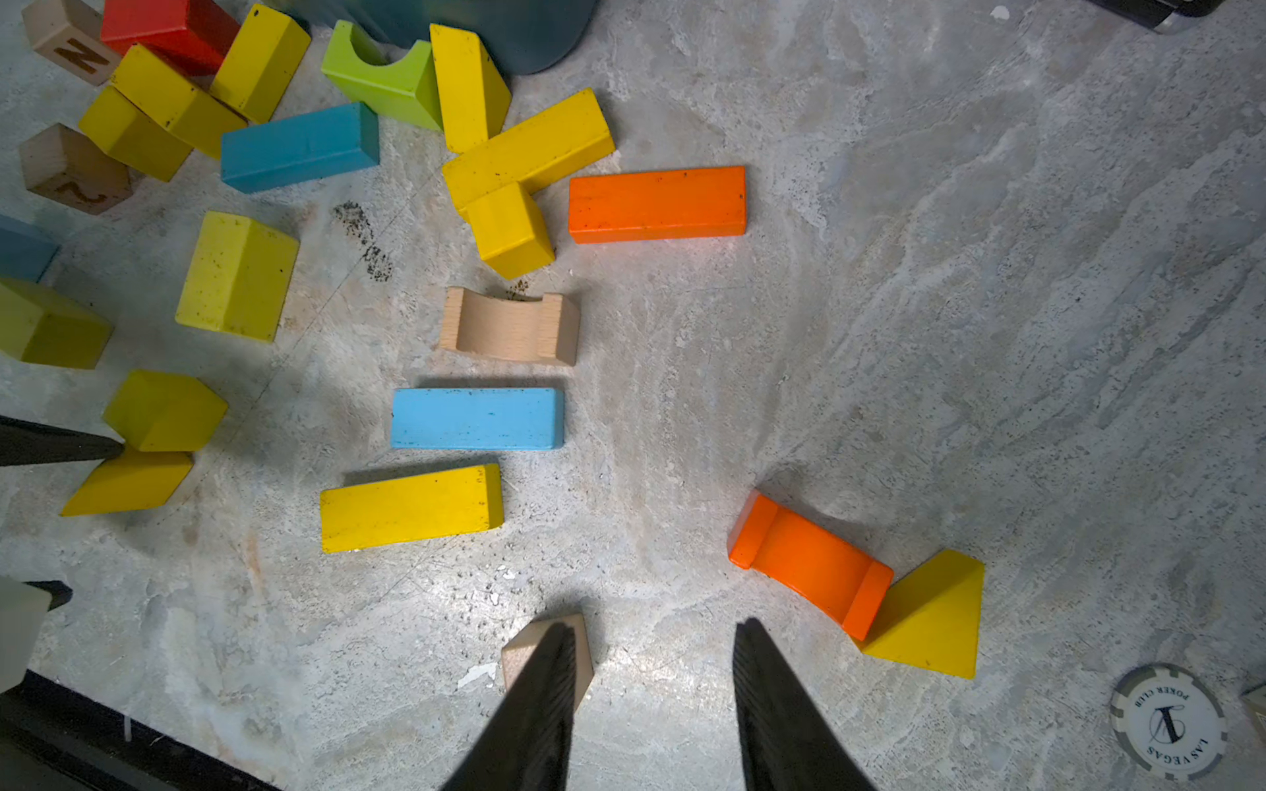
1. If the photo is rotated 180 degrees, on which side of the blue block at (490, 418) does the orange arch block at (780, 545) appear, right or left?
Left
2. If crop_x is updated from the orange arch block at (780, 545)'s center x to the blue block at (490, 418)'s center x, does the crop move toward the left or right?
Left
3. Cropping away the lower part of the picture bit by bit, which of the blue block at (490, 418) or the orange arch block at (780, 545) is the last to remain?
The blue block
